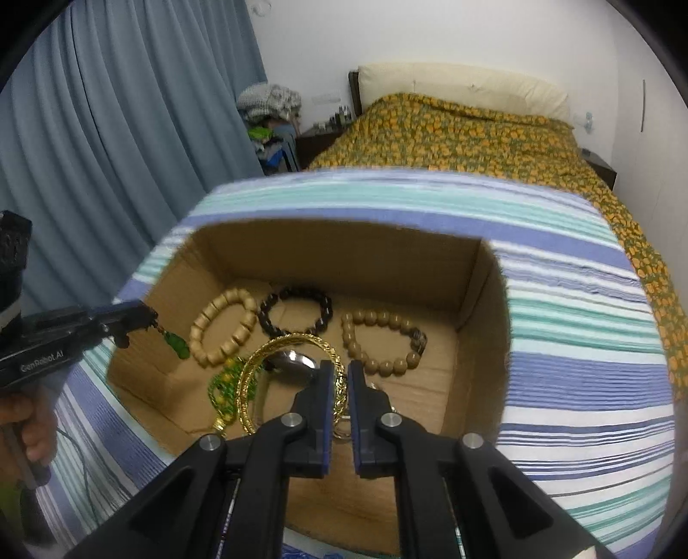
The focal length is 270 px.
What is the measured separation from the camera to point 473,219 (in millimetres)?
320

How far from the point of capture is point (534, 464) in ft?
0.422

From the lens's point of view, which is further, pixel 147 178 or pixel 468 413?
pixel 147 178

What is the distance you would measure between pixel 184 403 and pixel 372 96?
214.0 centimetres

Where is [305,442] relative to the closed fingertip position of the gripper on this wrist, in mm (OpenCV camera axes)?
(-11, 7, -60)

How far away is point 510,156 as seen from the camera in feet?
3.630

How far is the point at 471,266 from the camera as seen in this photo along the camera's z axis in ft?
0.595

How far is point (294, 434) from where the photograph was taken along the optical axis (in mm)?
70

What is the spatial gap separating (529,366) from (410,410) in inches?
4.52

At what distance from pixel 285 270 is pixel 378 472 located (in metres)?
0.229

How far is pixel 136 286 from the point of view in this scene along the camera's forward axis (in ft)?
1.266

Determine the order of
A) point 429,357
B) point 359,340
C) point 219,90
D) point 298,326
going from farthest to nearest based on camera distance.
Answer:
point 219,90 → point 298,326 → point 359,340 → point 429,357

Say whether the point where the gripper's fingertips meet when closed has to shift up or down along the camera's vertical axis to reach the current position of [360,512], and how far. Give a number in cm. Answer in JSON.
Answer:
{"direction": "down", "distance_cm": 11.4}

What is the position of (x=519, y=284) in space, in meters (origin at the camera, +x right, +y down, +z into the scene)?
(0.195, -0.013, 0.237)

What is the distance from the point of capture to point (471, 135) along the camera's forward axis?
1.273 meters

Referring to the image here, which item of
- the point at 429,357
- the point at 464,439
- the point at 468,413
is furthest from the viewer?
the point at 429,357

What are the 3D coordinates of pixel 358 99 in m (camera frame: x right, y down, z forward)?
(0.157, -1.584, 1.684)

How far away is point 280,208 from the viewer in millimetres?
433

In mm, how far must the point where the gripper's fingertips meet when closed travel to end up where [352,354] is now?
94

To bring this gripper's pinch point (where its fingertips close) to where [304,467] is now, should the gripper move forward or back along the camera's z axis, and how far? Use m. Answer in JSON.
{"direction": "back", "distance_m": 0.067}

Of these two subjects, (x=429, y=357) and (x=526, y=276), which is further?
(x=526, y=276)

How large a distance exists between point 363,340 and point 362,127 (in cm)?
173.6

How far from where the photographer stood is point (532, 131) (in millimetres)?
1127

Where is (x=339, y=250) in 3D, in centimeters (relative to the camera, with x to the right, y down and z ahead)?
(0.1, -4.0, 22.2)

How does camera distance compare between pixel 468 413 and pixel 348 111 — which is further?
pixel 348 111

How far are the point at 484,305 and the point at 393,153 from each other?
53.06 inches

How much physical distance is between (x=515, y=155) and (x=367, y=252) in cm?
155.5
